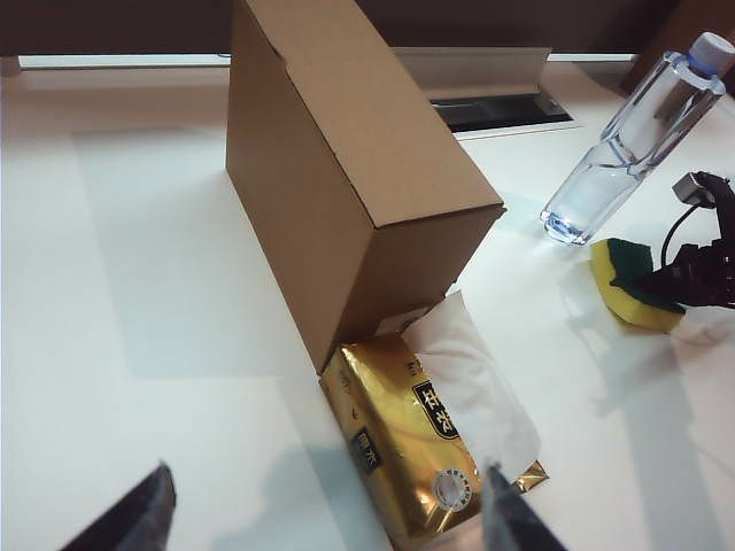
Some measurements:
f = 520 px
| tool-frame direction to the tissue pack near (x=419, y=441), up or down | down |
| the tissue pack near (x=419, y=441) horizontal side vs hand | right |
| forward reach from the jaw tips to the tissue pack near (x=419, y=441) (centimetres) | 17.1 |
